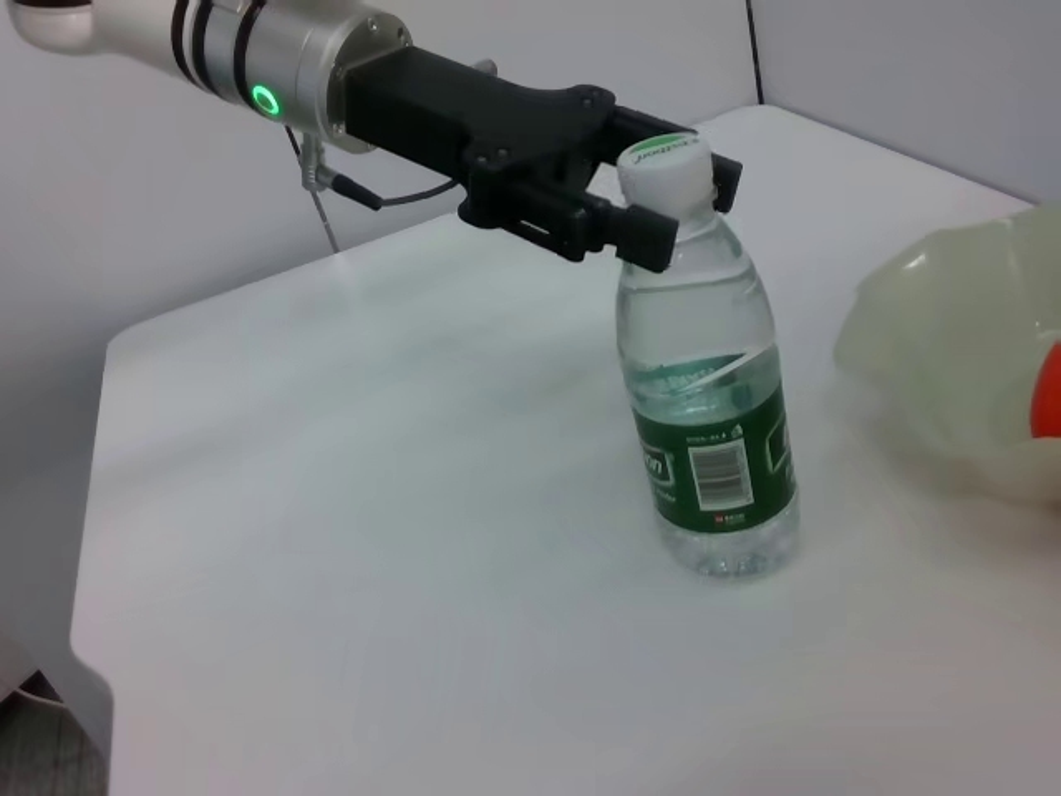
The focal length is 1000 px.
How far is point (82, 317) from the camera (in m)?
0.819
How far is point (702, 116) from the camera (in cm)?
90.7
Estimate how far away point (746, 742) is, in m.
0.351
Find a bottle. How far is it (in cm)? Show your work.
Location: (710, 415)
Endpoints: (661, 137), (737, 575)
Size in the image = √((737 − 661)² + (575 − 137)²) = 445 px
True size ≈ 17.8 cm
Depth = focal length × true size ÷ size in the image = 1000 × 17.8 ÷ 445 = 40.0 cm
